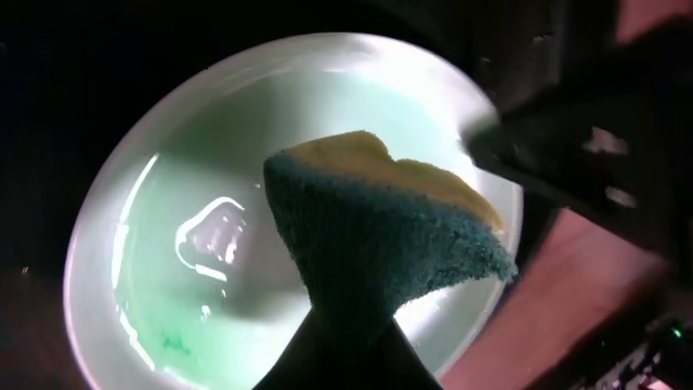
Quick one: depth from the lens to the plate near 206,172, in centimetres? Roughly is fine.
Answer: 13 centimetres
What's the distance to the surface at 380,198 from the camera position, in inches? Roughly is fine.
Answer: 3 inches
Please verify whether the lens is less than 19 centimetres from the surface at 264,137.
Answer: Yes
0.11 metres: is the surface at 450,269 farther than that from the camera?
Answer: No
